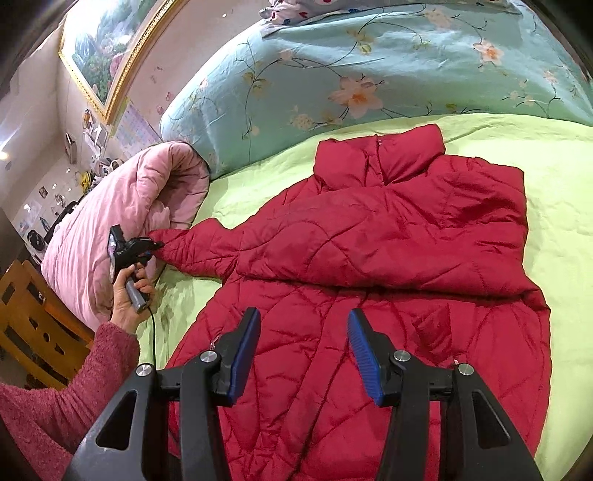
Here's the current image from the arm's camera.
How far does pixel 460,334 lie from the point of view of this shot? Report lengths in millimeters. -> ~154mm
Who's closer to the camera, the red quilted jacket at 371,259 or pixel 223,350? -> Pixel 223,350
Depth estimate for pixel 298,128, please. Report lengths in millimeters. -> ~498mm
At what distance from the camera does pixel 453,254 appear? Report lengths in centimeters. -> ~18.4cm
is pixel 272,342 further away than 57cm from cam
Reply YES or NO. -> NO
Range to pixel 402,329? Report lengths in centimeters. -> ~19.7cm
